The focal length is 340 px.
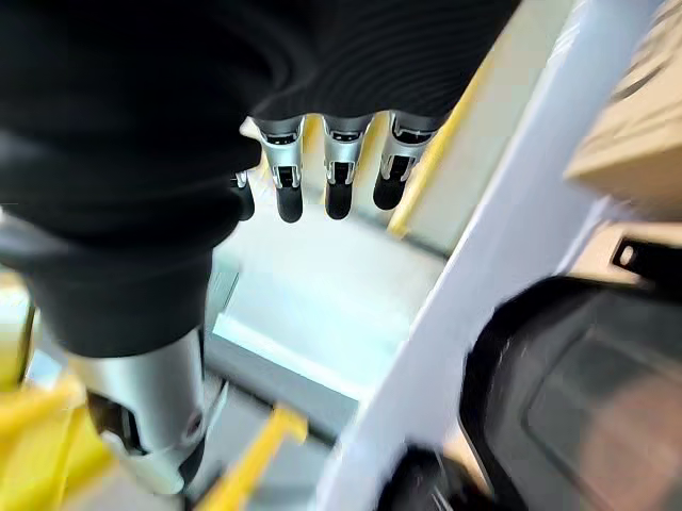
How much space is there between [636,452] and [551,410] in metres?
0.052

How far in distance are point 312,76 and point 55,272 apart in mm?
55

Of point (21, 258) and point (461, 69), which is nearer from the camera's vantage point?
point (21, 258)

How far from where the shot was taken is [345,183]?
0.172 m

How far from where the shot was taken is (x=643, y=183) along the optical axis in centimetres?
22.0

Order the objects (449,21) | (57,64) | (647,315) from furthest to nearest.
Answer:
(647,315)
(449,21)
(57,64)

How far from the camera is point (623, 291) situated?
198mm

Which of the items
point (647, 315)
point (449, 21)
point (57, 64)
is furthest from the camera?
point (647, 315)

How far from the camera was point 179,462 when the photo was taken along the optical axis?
0.088 meters

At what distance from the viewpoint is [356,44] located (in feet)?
0.198

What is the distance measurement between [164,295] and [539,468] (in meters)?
0.232

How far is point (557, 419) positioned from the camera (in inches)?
7.82

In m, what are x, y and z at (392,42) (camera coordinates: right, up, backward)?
(0.012, 0.042, -0.062)

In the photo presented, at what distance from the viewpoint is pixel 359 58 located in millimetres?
64

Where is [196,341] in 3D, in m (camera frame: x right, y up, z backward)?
(-0.029, -0.016, -0.077)

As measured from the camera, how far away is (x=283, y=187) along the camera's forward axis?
0.174m

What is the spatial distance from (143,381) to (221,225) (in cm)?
3.7

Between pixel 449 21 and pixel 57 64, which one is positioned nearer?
pixel 57 64

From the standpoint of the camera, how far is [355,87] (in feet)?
0.236

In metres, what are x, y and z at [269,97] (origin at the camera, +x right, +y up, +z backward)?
(-0.010, 0.031, -0.060)

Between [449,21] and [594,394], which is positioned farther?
[594,394]

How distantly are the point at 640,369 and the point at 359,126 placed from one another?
185 mm
